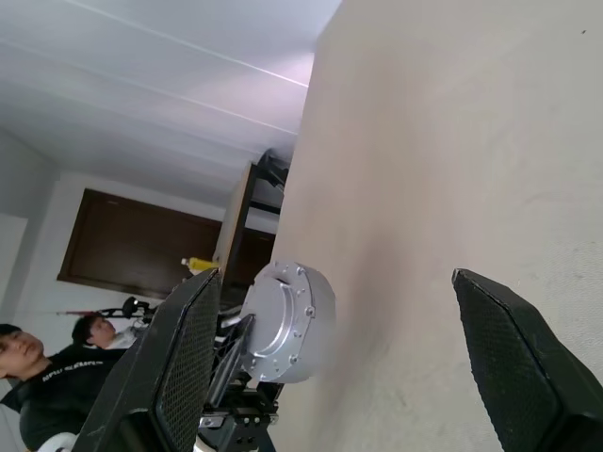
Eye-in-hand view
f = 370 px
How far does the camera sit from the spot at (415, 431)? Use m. 0.236
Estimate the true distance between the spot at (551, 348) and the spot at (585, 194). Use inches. 5.3
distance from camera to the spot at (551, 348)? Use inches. 2.8
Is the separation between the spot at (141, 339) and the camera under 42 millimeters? no
